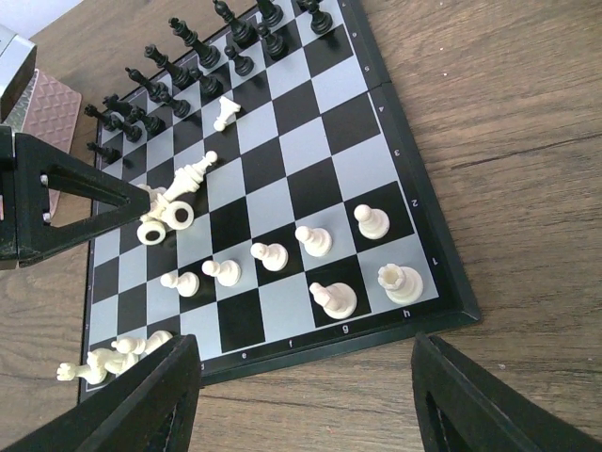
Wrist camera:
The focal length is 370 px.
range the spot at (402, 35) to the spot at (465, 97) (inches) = 2.7
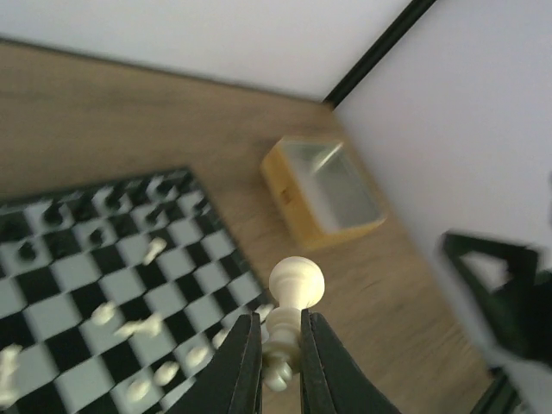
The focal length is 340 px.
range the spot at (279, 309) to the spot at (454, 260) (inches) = 5.6
